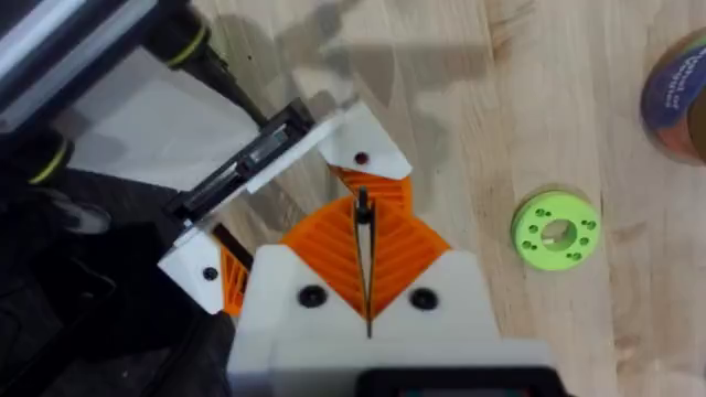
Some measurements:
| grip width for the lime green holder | 87 mm |
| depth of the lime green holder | 437 mm |
